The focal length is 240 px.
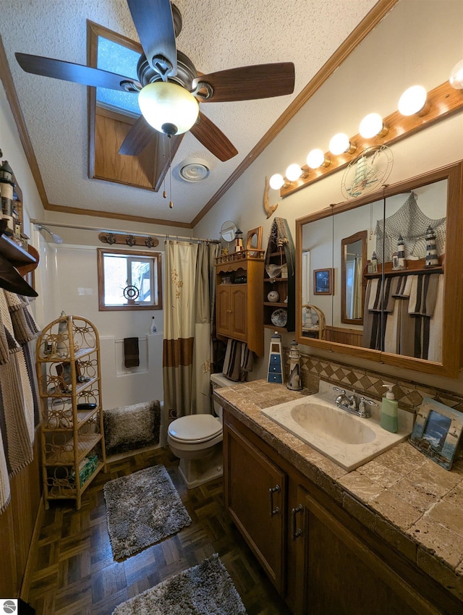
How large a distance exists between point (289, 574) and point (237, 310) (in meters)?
1.44

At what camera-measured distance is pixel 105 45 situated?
1.23 m

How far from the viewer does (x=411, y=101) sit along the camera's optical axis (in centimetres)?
95

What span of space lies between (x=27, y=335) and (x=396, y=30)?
2070mm

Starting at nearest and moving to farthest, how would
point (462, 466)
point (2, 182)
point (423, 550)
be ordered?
point (423, 550)
point (462, 466)
point (2, 182)

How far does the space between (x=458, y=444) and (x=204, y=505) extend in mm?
1580

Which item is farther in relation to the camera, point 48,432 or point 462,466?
point 48,432

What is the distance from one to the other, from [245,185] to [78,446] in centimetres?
241

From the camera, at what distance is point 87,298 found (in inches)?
107

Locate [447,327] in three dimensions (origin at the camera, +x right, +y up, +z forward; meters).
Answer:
(0.79, -0.07, 0.88)

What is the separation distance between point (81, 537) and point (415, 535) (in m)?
1.81

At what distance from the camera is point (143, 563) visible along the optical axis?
4.25 feet

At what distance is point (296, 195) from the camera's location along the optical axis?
5.21ft

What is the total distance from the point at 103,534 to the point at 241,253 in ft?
6.65

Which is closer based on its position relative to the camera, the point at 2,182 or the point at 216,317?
the point at 2,182

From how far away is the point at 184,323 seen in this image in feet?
7.64

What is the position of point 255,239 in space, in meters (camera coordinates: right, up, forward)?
(0.19, 0.55, 1.96)

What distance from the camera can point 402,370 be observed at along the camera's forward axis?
3.54ft

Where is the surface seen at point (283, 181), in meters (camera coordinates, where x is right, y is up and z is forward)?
(0.34, 0.84, 1.60)

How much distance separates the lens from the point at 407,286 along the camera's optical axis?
1.01m

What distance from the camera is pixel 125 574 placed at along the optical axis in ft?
4.09

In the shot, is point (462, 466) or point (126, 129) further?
point (126, 129)

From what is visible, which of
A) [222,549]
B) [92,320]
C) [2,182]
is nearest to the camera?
[2,182]
